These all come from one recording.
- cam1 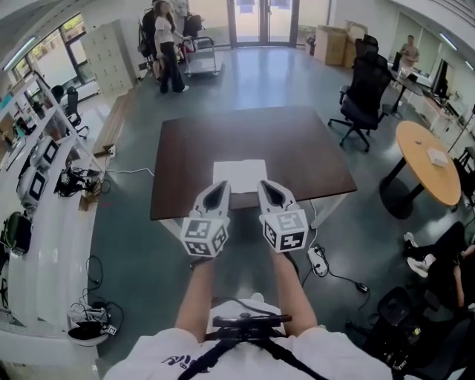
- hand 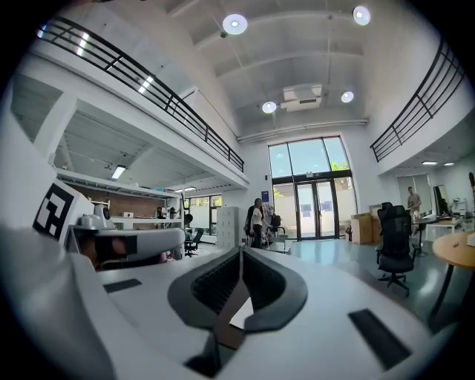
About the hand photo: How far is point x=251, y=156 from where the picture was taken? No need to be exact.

Maybe 18 feet.

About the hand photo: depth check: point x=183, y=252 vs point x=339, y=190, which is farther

I'd go with point x=339, y=190.

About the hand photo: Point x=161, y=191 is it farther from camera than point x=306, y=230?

No

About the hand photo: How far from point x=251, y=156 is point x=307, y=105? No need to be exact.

Somewhere around 11 feet.

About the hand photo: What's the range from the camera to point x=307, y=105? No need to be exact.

Its depth is about 12 feet.

